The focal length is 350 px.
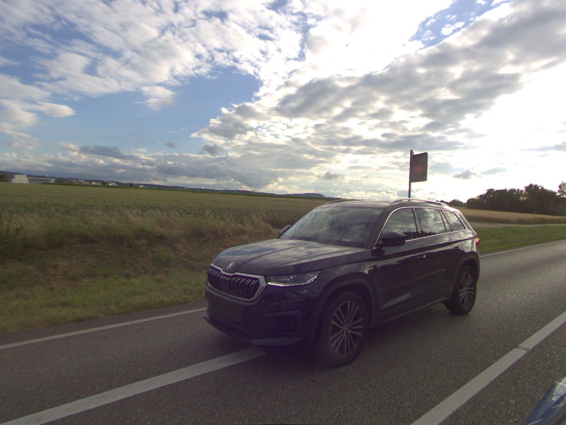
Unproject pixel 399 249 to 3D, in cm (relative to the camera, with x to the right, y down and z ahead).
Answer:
(133, 41, 397)

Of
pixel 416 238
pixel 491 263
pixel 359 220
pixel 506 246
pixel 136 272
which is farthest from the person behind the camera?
pixel 506 246

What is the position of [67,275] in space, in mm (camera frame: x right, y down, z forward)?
(-4725, 1332, 7763)

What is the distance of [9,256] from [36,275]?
81 cm

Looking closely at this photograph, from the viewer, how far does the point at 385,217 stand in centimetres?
418

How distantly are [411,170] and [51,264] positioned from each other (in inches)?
456

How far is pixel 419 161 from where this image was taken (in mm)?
13057

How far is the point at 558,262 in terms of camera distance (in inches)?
412

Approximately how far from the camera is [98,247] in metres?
8.92

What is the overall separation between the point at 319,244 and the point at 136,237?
7.45 meters

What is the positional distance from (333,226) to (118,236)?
6.56 meters

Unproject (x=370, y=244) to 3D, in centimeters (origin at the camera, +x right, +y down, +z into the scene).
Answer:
(97, 34, 390)

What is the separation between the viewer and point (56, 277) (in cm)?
758

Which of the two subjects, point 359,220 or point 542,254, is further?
point 542,254

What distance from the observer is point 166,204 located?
17792 mm

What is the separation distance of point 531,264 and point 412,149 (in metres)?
5.28

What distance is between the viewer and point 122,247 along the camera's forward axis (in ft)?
30.1

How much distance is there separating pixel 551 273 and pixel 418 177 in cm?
540

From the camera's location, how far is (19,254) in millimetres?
7847

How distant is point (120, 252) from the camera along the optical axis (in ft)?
29.7

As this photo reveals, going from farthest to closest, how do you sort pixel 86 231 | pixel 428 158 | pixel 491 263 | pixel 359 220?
1. pixel 428 158
2. pixel 491 263
3. pixel 86 231
4. pixel 359 220

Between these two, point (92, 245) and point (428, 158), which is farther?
point (428, 158)

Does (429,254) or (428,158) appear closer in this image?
(429,254)
